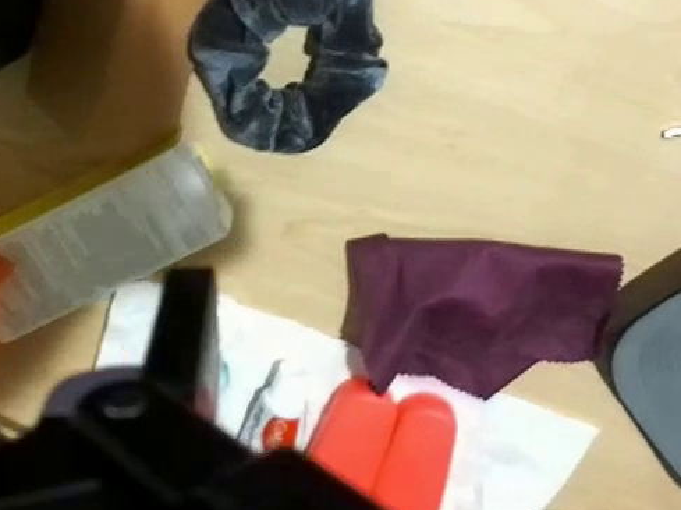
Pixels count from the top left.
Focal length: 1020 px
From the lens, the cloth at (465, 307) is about 51.1 cm away.
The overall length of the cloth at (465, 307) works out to 13.4 cm.
